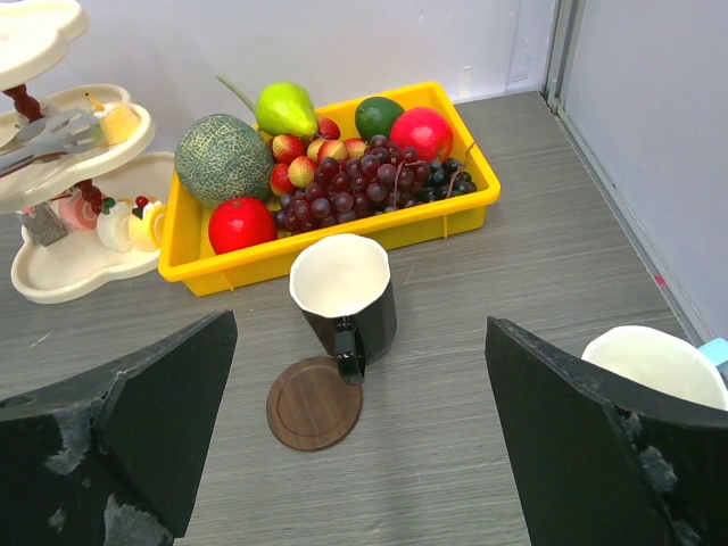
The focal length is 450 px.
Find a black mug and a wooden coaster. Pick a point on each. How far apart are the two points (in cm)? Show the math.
Black mug: at (342, 290), depth ~ 36.9 cm
Wooden coaster: at (312, 408), depth ~ 40.2 cm
Offset across the image ~ 11.2 cm
Depth offset = 40.2 - 36.9 = 3.3 cm
Total distance = sqrt(offset across the image**2 + depth offset**2) = sqrt(11.2**2 + 3.3**2) = 11.7 cm
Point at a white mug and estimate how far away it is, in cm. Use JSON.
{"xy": [645, 355], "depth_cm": 29.2}
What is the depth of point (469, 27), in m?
0.629
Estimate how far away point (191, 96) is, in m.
0.675
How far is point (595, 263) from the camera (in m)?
0.461
